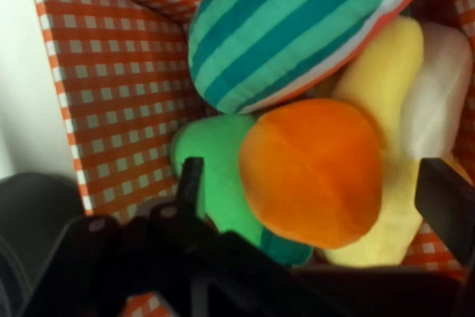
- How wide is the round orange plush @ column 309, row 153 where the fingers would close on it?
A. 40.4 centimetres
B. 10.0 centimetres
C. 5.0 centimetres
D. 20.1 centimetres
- C. 5.0 centimetres
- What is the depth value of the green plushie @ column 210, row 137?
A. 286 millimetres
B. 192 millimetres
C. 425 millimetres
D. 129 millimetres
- B. 192 millimetres
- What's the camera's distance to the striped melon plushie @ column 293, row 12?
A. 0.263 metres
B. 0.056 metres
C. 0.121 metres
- C. 0.121 metres
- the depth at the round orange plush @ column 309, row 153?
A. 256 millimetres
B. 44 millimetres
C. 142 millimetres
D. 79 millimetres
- C. 142 millimetres
